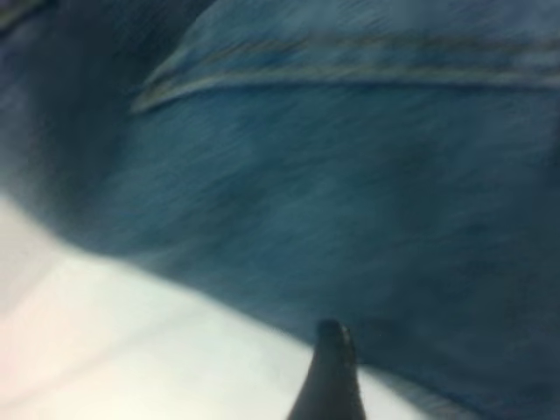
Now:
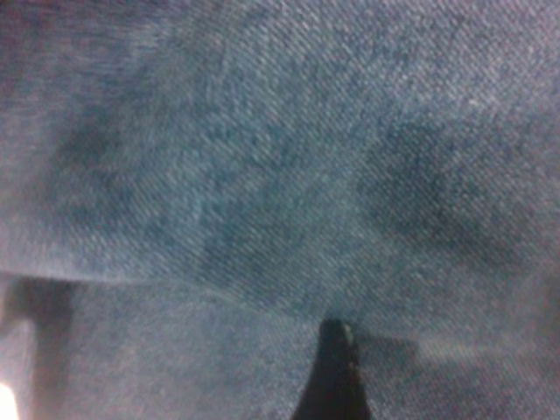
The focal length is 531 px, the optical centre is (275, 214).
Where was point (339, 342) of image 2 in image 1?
on the gripper
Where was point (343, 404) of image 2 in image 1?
on the gripper
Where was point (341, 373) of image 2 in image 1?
on the gripper
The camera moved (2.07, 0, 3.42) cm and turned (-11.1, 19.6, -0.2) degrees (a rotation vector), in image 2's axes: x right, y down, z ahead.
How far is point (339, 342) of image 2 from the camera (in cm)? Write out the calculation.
Same point in image 1: it moves with the camera, so can't triangulate
Estimated depth ≈ 11.0 cm
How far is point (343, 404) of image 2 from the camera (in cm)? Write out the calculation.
Same point in image 1: it moves with the camera, so can't triangulate
Estimated depth ≈ 8.8 cm
